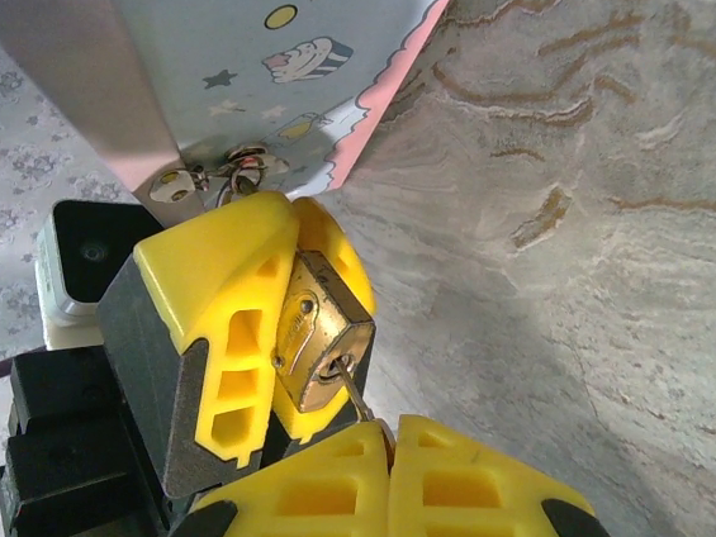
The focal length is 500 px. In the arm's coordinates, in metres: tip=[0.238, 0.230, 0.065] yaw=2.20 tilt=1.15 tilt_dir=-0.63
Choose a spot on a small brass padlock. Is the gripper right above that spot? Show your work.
Small brass padlock: at (316, 336)
Going straight down, the gripper lands at: (594, 352)
Gap right in the image ≈ -0.029 m
Gap up in the image ≈ 0.003 m
Image right, in the arm's axes = (cos(yaw), sin(yaw)) = (cos(2.20), sin(2.20)) = (-0.589, 0.808)
Image up, in the arm's axes = (-sin(yaw), cos(yaw)) = (-0.808, -0.589)
Move = gap right × image right + gap up × image up = -0.029 × (-0.589, 0.808) + 0.003 × (-0.808, -0.589) = (0.015, -0.025) m
New position = tip + move = (0.238, 0.230) + (0.015, -0.025) = (0.253, 0.205) m
Length of the move = √(0.015² + (-0.025)²) = 0.029 m
Lined up (within 0.02 m)? 0.029 ≥ 0.02, so no
